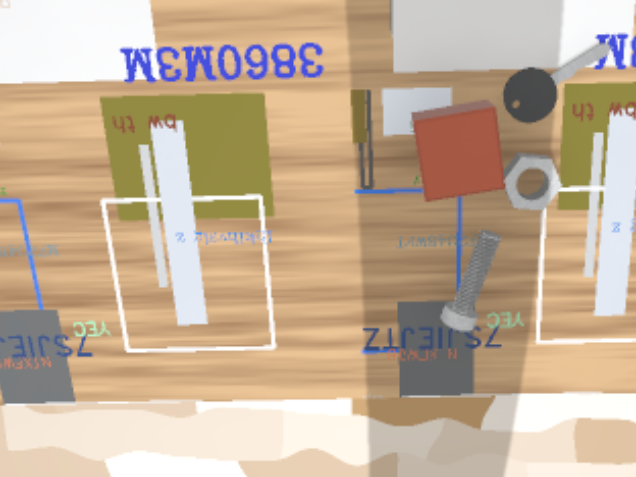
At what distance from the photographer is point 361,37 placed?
1.168 feet

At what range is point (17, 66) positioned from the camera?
0.38 meters

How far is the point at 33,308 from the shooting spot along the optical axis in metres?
0.41

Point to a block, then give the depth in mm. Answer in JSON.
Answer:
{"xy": [459, 149], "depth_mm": 327}

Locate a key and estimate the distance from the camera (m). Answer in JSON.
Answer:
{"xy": [543, 86], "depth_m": 0.349}

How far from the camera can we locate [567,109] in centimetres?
35.4

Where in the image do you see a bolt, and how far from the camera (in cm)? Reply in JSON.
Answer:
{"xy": [471, 284], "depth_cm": 36.8}

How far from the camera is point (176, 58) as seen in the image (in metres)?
0.37

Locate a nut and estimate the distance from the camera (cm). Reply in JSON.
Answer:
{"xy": [539, 196], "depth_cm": 35.6}
